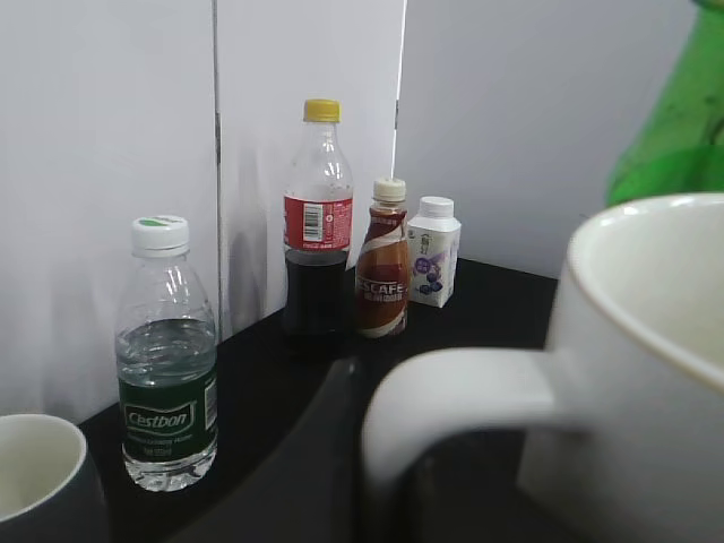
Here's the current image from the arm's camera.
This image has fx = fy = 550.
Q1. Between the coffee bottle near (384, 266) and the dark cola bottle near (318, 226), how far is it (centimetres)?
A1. Close to 10.4 cm.

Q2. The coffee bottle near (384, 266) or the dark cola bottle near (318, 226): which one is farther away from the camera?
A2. It would be the coffee bottle.

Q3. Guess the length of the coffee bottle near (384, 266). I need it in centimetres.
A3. Approximately 16.2 cm.

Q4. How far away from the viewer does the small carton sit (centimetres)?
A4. Roughly 66.0 cm from the viewpoint.

